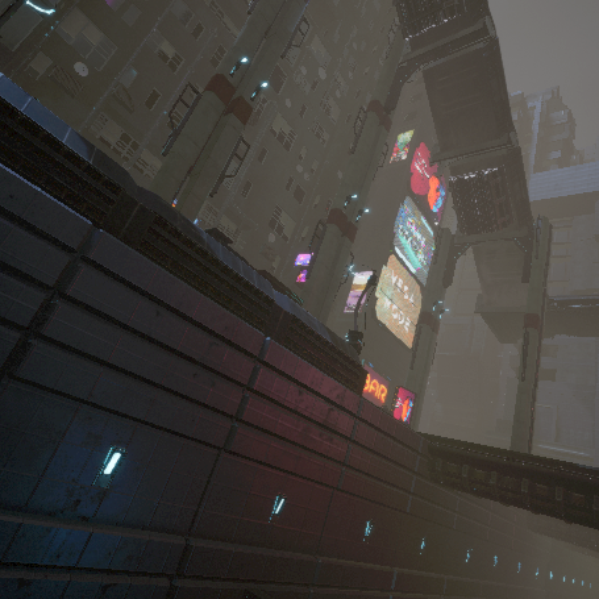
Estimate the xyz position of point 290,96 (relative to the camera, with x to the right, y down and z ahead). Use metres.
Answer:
(-0.63, -15.07, 30.97)

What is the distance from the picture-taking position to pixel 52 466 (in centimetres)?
936

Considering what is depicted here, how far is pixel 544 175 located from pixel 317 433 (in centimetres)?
5812

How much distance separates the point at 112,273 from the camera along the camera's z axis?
33.3 ft

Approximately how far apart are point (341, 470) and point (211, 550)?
614 centimetres

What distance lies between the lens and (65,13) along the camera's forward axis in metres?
19.4

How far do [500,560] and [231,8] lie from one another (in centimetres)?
4246

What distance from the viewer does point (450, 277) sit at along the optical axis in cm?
3348

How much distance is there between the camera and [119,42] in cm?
2175

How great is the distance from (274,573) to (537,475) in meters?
12.1

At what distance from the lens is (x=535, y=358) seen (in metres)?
26.2

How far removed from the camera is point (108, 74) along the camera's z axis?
21.3 m

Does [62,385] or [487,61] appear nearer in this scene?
[62,385]

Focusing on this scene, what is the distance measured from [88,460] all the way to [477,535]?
25.5m

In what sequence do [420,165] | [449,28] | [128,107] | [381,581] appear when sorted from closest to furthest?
[381,581]
[128,107]
[449,28]
[420,165]

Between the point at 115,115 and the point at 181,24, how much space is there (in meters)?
7.37

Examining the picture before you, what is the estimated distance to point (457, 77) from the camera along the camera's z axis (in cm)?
2759

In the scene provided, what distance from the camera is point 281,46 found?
67.7ft

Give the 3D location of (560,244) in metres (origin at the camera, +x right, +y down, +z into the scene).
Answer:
(33.73, -7.17, 52.71)

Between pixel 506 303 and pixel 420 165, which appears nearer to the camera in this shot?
pixel 506 303

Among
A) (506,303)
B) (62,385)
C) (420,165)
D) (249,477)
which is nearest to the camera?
(62,385)

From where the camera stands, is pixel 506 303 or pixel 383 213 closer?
pixel 506 303

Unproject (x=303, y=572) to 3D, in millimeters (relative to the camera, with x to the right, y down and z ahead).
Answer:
(169, 9332, 14693)
